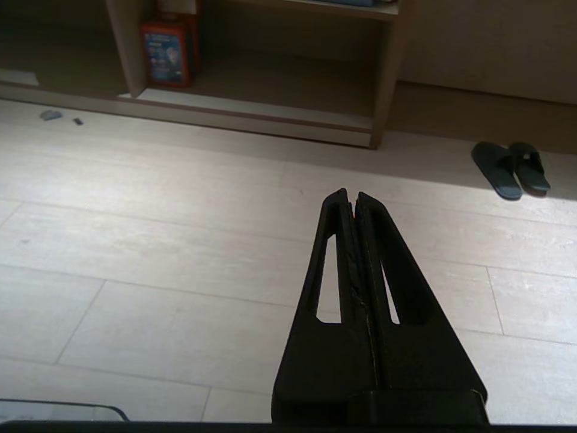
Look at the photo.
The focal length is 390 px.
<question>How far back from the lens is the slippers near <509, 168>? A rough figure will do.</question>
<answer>1.20 metres.</answer>
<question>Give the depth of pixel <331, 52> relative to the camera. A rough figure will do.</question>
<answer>1.57 metres.</answer>
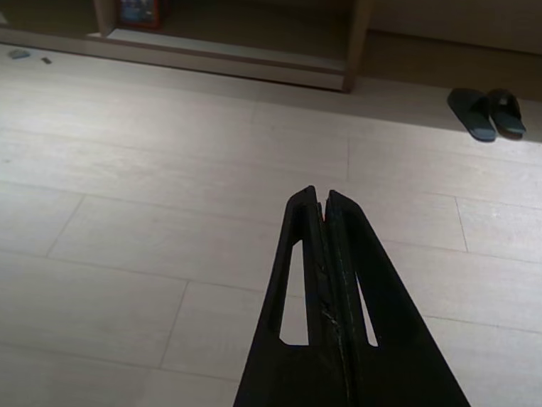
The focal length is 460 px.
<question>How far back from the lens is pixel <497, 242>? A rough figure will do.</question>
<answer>1.06 metres.</answer>
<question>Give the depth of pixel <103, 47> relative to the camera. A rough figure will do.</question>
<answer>1.52 metres.</answer>
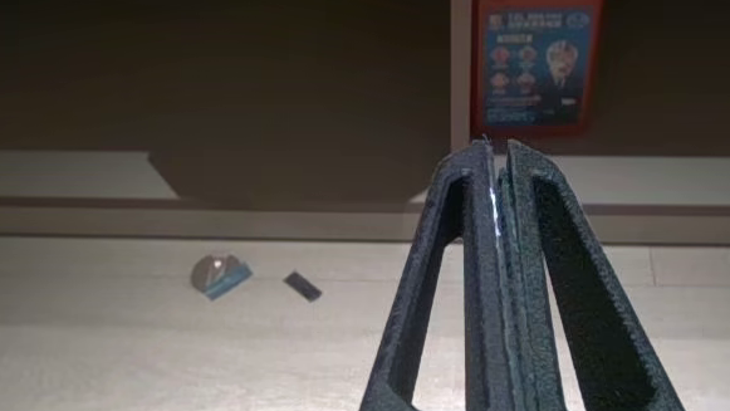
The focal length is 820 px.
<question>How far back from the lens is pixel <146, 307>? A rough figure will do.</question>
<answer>0.92 metres.</answer>
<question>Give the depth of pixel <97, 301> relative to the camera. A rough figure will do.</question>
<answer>0.93 metres.</answer>
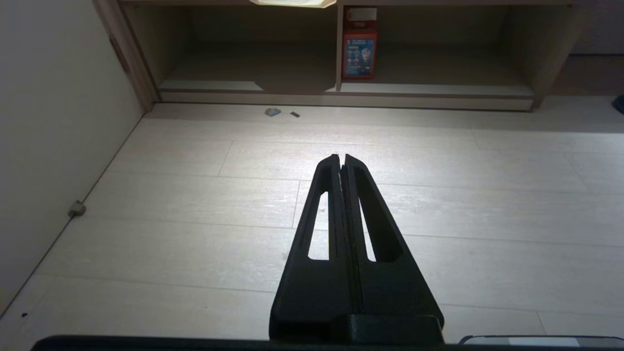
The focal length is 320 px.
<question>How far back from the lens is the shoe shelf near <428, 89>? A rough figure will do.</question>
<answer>1.30 metres.</answer>
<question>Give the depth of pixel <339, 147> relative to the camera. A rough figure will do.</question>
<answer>1.15 metres.</answer>
